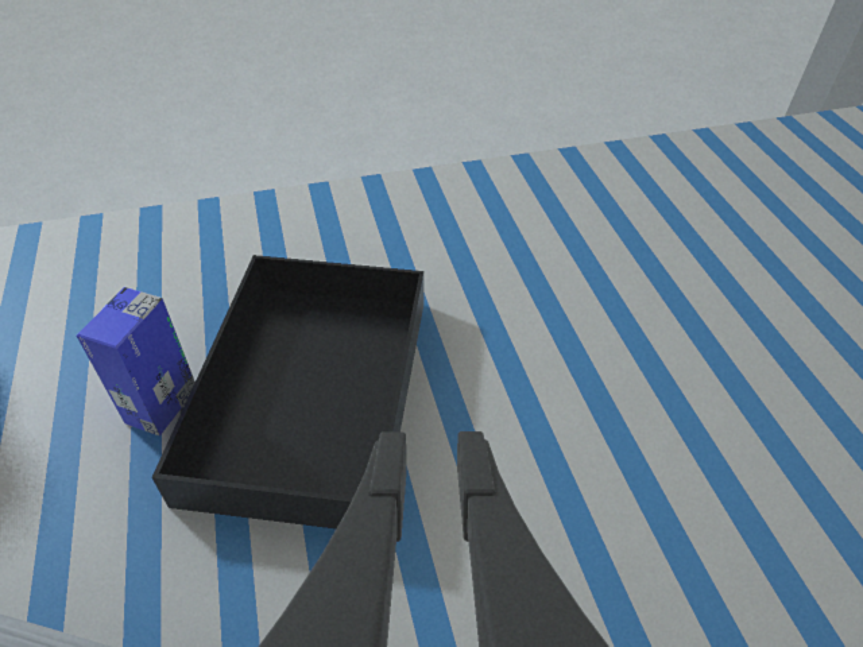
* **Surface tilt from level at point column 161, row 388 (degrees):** 90
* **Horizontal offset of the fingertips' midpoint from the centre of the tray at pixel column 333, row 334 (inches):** 5.5
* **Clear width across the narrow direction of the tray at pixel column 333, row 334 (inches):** 3.6
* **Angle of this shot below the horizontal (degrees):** 47
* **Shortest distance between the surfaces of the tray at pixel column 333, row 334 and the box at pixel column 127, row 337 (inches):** 0.4
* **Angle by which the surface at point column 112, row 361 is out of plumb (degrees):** 0
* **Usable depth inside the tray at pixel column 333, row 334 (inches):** 1.0
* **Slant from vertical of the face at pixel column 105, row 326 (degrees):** 90
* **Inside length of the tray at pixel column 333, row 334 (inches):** 5.4
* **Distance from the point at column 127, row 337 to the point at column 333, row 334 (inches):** 4.5
